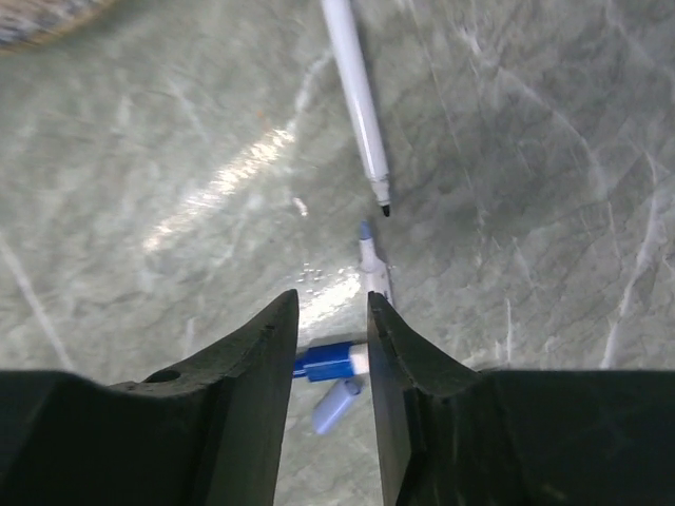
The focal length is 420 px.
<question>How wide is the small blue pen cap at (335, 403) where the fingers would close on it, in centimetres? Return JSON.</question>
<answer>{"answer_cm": 1.3}</answer>
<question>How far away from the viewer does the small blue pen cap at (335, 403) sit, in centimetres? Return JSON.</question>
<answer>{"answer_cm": 20.5}</answer>
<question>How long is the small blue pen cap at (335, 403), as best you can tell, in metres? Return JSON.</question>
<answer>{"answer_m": 0.034}</answer>
